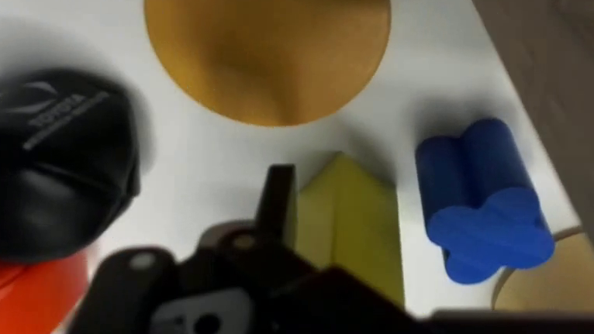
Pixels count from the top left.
object width the blue flower-shaped block at (482, 205): 3 cm.
the blue flower-shaped block at (482, 205) depth (from camera): 17 cm.
the yellow block at (352, 228) z-depth: 18 cm.
